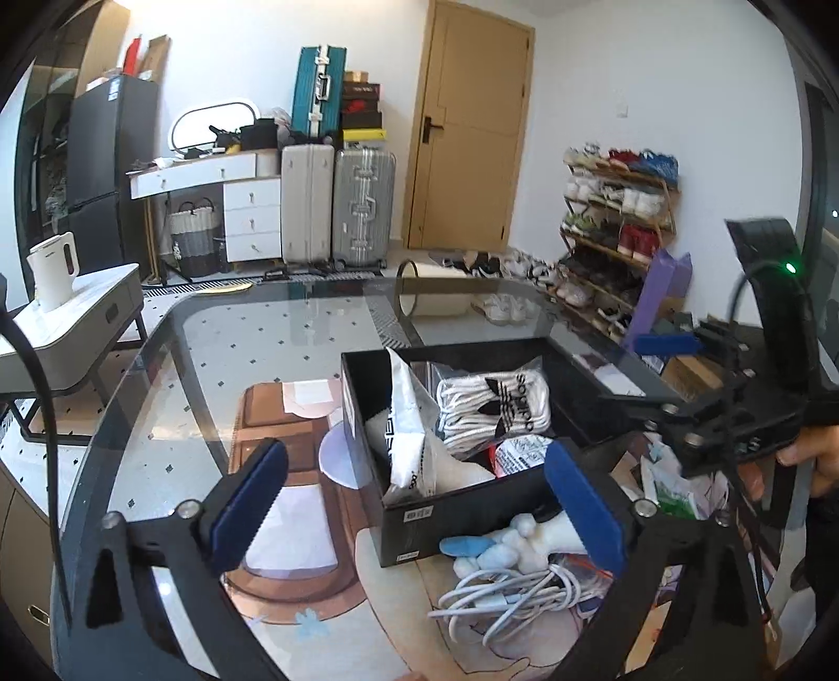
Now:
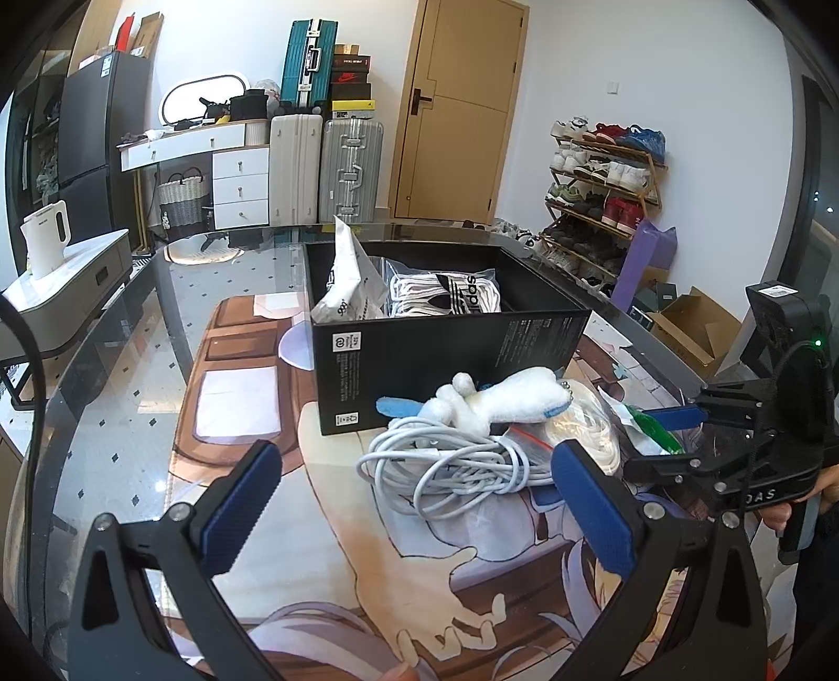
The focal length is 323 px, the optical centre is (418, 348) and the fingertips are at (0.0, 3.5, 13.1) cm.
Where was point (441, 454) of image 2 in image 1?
[508, 602]
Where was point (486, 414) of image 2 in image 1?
[546, 550]
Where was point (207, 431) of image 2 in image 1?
[258, 562]
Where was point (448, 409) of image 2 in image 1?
[515, 557]
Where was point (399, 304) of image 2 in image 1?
[448, 416]
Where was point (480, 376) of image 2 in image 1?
[536, 500]
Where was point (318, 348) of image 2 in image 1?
[388, 519]
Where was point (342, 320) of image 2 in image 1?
[414, 497]
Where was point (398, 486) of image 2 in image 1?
[464, 620]
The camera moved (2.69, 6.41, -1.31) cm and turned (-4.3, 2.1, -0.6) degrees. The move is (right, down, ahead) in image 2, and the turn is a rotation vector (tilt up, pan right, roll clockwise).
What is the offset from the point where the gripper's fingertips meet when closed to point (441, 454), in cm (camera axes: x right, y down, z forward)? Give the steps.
Match in image 1: (508, 602)
Lens distortion: too large to triangulate
Estimated depth ≈ 13.3 cm
Right of the camera = (x - centre x) * depth / focal length = (441 - 418) * 13.3 / 323 = 0.9 cm
Down from the camera = (y - centre y) * depth / focal length = (454 - 348) * 13.3 / 323 = 4.4 cm
Offset = (right, down, depth) - fingertips = (0.9, 4.4, 13.3) - (0.0, 3.5, 13.1) = (0.9, 0.9, 0.2) cm
Would closing now pinch that exact spot? maybe
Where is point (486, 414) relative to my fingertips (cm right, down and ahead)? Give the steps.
Match in image 1: (546, 550)
Lens distortion: too large to triangulate
Estimated depth ≈ 16.0 cm
Right of the camera ≈ 3.5 cm
Down from the camera ≈ 3.4 cm
Offset = (right, down, depth) - fingertips = (3.5, 3.4, 16.0) - (0.0, 3.5, 13.1) = (3.5, -0.1, 2.9) cm
Would closing now pinch that exact spot? no
